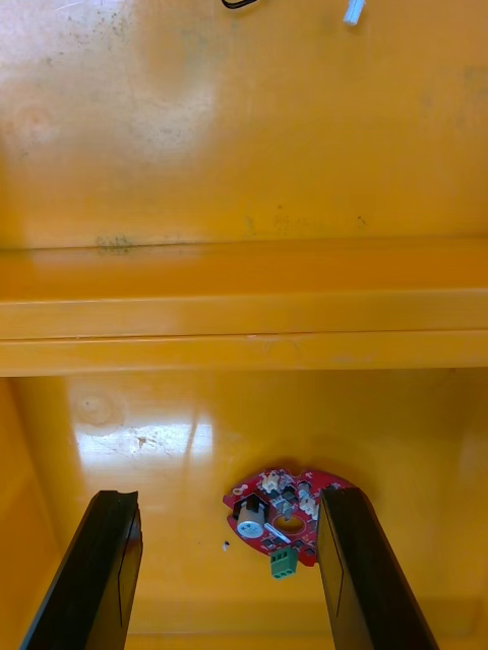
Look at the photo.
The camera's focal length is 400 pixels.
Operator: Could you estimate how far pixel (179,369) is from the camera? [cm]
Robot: Around 15 centimetres
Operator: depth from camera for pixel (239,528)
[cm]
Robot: Around 23 centimetres
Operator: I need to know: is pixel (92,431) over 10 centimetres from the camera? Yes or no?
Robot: Yes
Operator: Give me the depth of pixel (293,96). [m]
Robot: Around 0.17 metres
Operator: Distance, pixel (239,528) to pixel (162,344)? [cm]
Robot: Around 15 centimetres
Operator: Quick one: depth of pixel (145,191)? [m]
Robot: Around 0.19 metres
